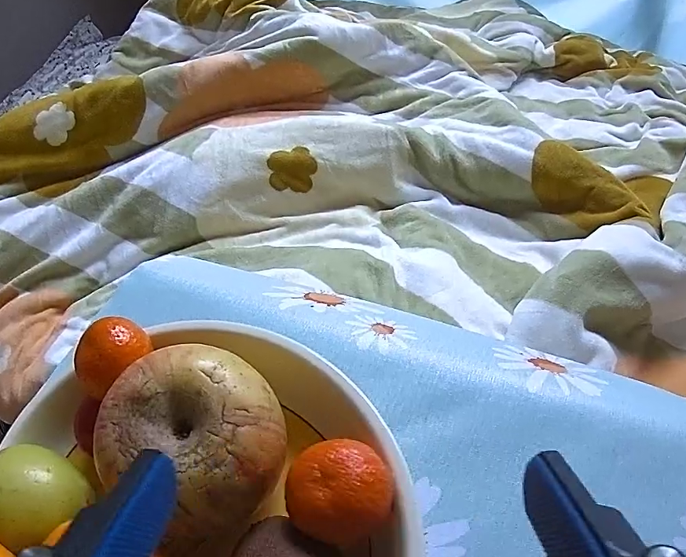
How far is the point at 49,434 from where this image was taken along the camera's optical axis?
0.647ft

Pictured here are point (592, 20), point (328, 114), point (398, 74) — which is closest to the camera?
point (328, 114)

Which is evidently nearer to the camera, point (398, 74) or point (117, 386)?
point (117, 386)

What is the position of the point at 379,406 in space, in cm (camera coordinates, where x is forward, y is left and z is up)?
(21.3, -1.6, -5.8)

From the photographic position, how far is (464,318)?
41.8cm

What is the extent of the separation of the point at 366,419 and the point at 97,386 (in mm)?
113

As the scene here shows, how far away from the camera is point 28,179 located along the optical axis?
66.8 cm

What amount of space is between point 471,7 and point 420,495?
106.8cm

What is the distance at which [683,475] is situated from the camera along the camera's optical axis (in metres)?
0.164

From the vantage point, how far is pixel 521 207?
0.547 meters

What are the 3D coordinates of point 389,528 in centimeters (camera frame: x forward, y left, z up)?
(14.9, -1.6, -8.5)

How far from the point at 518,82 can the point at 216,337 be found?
0.794m

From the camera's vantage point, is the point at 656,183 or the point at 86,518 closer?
the point at 86,518

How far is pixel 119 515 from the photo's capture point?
0.265 feet

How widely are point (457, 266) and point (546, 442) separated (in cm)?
29.6

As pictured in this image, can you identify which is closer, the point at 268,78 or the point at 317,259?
the point at 317,259

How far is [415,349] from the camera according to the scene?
0.233m

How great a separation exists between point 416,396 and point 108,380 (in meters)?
0.136

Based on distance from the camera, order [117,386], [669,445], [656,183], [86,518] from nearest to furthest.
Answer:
[86,518]
[117,386]
[669,445]
[656,183]

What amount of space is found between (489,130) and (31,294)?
658 mm

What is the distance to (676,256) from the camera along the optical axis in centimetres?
37.3

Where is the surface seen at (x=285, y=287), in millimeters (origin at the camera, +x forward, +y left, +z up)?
(297, 35, -6)

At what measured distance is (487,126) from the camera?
600mm
